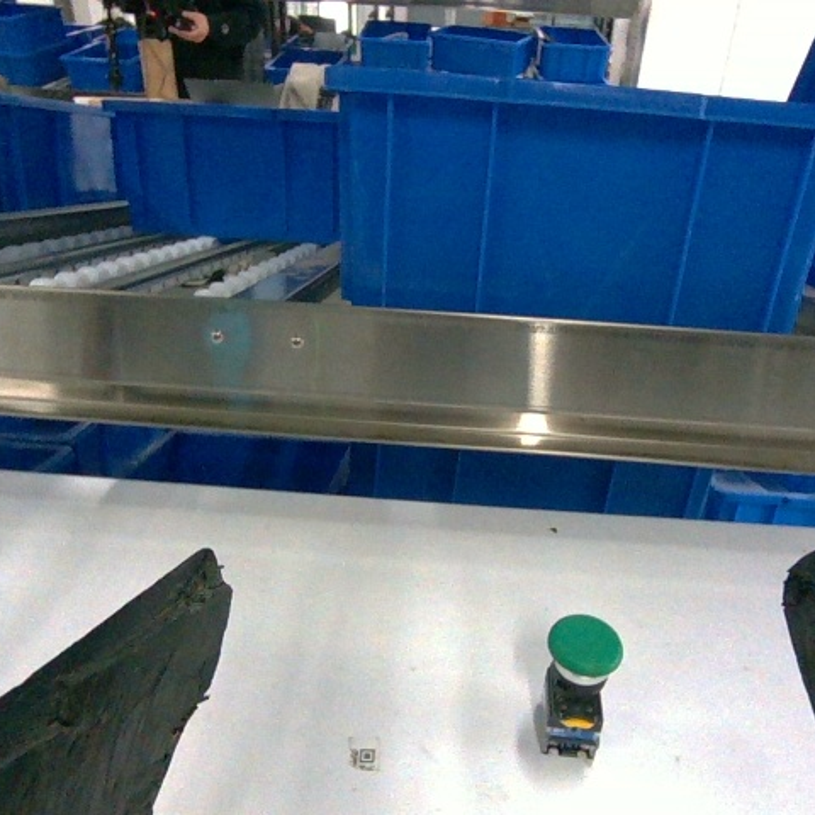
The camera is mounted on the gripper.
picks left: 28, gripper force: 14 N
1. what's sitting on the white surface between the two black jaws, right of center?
a push button with a green cap
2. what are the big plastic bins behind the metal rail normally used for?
storing and carrying parts or goods
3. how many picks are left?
There are 28 picks left.
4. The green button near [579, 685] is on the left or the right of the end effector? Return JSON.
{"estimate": "right"}
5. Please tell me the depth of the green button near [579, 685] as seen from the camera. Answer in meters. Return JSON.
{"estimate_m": 0.333}
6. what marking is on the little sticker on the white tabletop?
a small black square code
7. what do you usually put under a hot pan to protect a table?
a trivet
